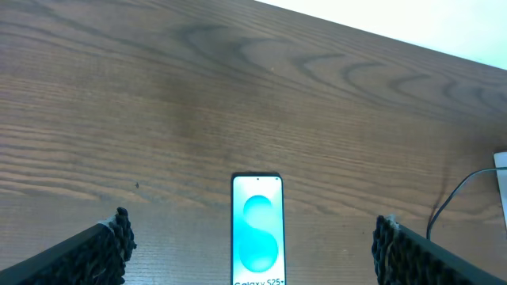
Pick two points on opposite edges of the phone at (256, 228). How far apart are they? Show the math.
Physical size ≈ 7.3 cm
Edges: (231, 228), (283, 228)
Apparent size = 283 - 231 = 52 px
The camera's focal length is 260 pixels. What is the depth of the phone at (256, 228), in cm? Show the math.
Distance from the camera = focal length · physical size / apparent size = 260 · 7.3 / 52 = 36.5 cm
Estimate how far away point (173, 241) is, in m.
0.329
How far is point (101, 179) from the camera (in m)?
0.321
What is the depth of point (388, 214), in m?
0.425
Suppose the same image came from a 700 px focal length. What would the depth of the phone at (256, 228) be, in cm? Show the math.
Distance from the camera = focal length · physical size / apparent size = 700 · 7.3 / 52 = 98.3 cm
